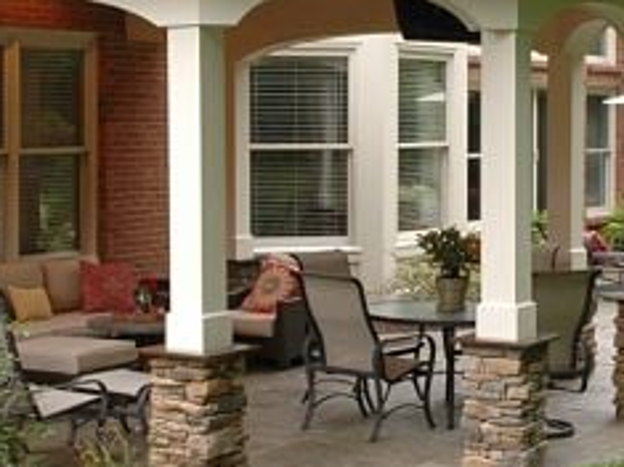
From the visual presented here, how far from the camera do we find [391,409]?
32.2 ft

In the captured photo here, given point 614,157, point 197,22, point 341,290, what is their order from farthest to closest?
point 614,157
point 341,290
point 197,22

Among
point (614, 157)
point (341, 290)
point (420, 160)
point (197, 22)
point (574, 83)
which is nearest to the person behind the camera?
point (197, 22)

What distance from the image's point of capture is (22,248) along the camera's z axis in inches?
501

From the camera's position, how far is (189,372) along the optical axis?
7.70 metres

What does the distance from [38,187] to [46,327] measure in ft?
5.37

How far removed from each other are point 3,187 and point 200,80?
17.1 ft

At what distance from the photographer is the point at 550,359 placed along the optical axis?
947 centimetres

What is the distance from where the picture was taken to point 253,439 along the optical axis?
9267mm

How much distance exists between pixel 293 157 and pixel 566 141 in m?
3.99

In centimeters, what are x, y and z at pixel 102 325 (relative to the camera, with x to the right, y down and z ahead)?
(-152, 67, 1108)

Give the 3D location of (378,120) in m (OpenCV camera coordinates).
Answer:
(0.67, -1.14, 14.89)

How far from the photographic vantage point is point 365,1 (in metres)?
11.8

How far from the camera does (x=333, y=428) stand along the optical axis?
9.50 m

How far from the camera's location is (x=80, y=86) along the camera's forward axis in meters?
13.1

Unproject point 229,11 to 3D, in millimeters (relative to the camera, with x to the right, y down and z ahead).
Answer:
(-419, -1142, 7652)

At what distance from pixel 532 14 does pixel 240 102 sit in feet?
19.5

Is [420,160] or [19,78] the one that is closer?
[19,78]

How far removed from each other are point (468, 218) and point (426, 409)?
7.56 m

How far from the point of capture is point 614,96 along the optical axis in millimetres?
20496

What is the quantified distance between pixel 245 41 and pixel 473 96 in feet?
17.9

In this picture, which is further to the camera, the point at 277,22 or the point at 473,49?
the point at 473,49

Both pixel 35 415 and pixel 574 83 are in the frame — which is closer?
pixel 35 415
